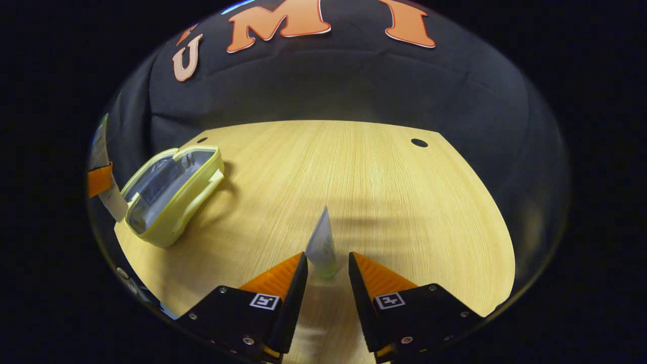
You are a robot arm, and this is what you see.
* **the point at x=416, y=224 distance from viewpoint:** 22.2 cm.
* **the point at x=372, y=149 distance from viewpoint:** 39.5 cm.
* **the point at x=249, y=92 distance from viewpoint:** 45.9 cm.
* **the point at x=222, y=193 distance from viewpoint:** 29.4 cm.
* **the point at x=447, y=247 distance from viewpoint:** 18.0 cm.
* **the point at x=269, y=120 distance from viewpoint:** 56.9 cm.
